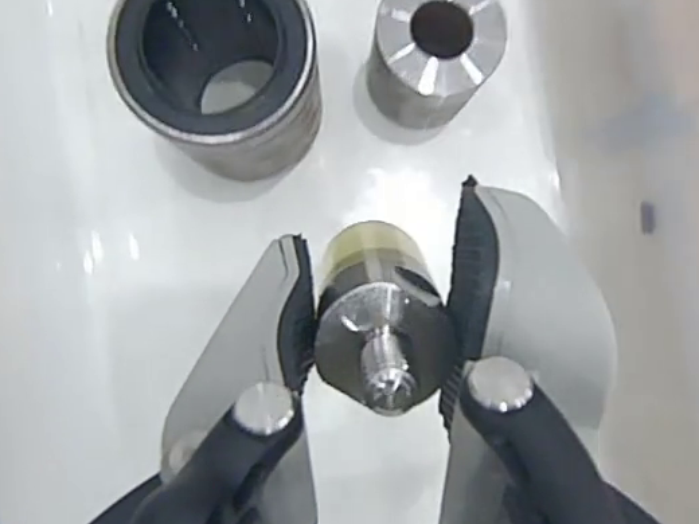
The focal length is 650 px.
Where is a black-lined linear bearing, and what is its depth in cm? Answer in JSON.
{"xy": [210, 63], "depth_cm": 21.2}
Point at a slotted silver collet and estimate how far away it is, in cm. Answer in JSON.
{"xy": [437, 49], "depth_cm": 19.5}
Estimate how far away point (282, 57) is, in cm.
16.1
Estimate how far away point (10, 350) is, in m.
0.218
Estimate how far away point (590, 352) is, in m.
0.100
